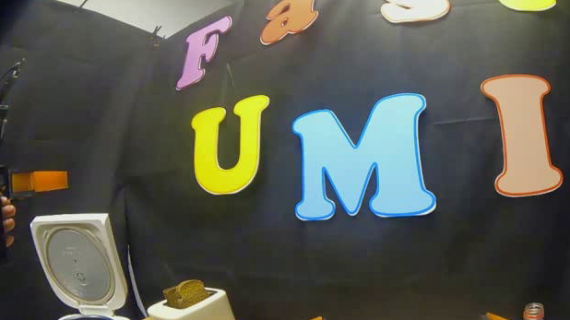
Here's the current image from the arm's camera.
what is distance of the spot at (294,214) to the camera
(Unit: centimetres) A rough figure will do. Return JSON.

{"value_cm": 75}

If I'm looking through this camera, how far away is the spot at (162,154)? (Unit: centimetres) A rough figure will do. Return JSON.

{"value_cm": 107}

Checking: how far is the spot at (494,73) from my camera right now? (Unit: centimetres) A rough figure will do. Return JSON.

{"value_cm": 52}

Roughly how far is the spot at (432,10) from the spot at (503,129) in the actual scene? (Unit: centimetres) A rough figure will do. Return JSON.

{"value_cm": 44}

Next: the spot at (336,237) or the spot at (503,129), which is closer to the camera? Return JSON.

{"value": "spot at (503,129)"}

